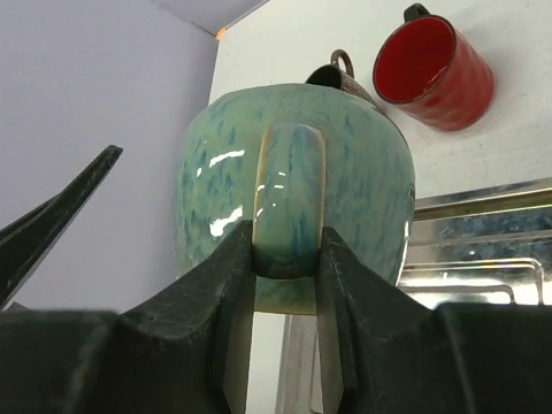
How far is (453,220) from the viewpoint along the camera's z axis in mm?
417

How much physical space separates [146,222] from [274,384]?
1.317ft

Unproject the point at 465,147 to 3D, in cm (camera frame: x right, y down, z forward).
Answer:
(18.4, -5.8, 42.9)

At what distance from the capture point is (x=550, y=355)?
0.032 m

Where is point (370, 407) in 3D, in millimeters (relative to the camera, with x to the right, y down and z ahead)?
(13, 28, 63)

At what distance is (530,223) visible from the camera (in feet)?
1.191

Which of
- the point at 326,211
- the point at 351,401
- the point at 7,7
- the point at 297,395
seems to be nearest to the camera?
the point at 351,401

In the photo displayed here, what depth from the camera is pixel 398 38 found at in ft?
1.399

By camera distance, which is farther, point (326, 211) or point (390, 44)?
point (390, 44)

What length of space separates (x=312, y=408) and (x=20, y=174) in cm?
54.1

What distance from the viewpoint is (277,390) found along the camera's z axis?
0.526m

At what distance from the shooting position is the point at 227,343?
8.4 centimetres

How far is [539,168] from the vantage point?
0.370 meters

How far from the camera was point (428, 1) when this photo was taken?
0.514 meters

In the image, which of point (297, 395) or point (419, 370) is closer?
point (419, 370)

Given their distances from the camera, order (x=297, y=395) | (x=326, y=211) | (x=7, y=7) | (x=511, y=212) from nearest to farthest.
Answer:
(x=326, y=211) → (x=511, y=212) → (x=297, y=395) → (x=7, y=7)

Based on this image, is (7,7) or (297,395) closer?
(297,395)

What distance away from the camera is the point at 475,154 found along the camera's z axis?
1.373 ft

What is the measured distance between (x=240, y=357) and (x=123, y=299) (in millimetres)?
721

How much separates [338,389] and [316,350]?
0.436m

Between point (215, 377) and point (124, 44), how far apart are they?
2.826 ft

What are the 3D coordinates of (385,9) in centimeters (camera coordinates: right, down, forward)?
(14.3, -25.7, 56.7)

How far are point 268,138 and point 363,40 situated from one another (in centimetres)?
50.3
